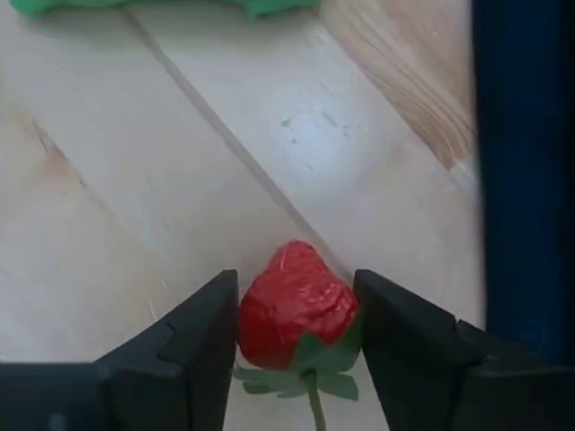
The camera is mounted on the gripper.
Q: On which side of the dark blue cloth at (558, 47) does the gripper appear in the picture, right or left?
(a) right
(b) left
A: b
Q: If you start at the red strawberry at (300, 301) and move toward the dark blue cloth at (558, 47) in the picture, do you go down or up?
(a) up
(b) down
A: a
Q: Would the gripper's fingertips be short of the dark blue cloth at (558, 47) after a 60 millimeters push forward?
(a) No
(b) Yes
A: a
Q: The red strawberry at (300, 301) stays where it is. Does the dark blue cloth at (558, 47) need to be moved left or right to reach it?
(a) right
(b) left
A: b
